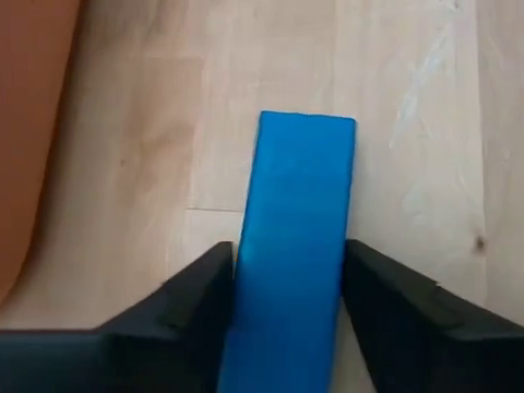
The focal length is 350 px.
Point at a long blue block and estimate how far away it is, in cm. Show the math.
Pixel: (278, 349)
Edge pixels: (239, 250), (341, 261)
Apparent size = √((341 − 239)² + (261 − 250)²) = 103 px
Actual size ≈ 2.5 cm
Distance from the camera = focal length × actual size ÷ apparent size = 350 × 2.5 ÷ 103 = 8.5 cm
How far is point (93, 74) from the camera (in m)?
0.118
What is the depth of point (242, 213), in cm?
10.4
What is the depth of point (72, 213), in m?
0.111
